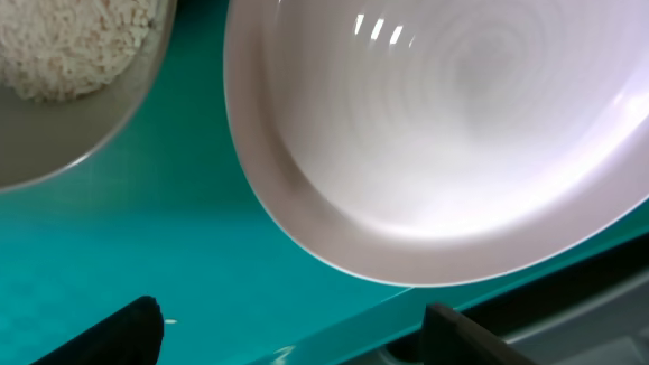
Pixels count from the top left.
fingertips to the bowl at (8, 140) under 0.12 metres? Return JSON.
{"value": true}

